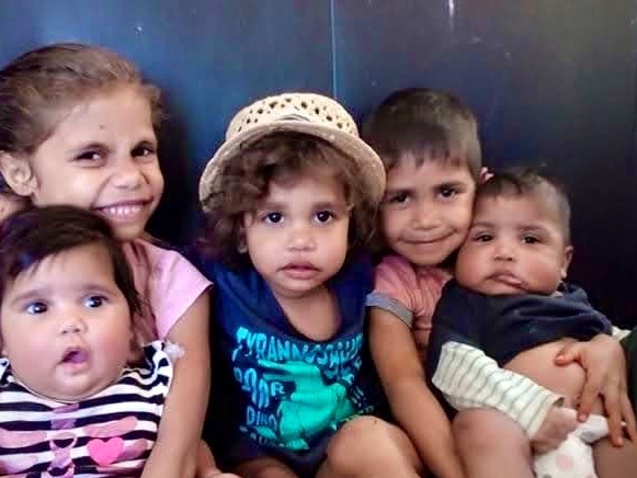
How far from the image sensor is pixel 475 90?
5.08 feet

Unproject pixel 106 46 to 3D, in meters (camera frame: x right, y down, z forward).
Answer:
(-0.32, -0.29, 1.41)

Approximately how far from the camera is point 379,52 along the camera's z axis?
1.51 metres

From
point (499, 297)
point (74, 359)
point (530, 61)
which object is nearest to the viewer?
point (74, 359)

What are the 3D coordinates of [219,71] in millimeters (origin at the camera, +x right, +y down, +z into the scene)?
(-152, -257, 1447)

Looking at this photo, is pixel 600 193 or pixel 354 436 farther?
pixel 600 193

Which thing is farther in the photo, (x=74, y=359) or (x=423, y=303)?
(x=423, y=303)

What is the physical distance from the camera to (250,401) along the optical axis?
129cm

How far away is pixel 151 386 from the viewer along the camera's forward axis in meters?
1.18

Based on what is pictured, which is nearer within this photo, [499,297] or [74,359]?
[74,359]

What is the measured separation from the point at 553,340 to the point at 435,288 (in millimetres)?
201

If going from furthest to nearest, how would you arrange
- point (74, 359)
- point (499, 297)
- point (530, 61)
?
1. point (530, 61)
2. point (499, 297)
3. point (74, 359)

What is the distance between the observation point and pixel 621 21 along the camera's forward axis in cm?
156

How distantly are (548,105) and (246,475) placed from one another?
79 centimetres

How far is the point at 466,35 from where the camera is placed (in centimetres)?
153

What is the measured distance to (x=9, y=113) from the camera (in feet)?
4.02

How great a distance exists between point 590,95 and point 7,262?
0.99 metres

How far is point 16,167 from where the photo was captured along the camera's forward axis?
1236 mm

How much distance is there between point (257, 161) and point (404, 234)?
0.26 meters

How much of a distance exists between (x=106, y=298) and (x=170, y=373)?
0.46ft

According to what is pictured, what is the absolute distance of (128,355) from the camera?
118 cm

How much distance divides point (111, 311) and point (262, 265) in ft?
0.71

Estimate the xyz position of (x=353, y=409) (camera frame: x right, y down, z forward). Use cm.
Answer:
(5, 24, 131)
